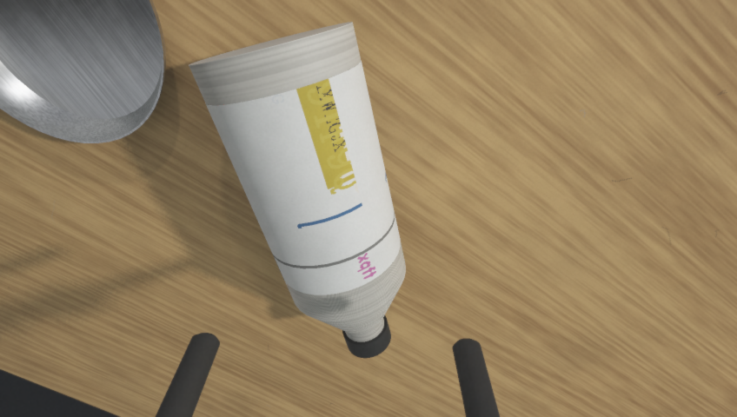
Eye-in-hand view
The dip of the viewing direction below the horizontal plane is 59°.
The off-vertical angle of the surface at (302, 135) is 70°.
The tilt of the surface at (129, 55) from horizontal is 0°.
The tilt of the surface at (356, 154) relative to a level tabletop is 52°.
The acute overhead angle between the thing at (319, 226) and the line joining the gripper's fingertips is 76°.
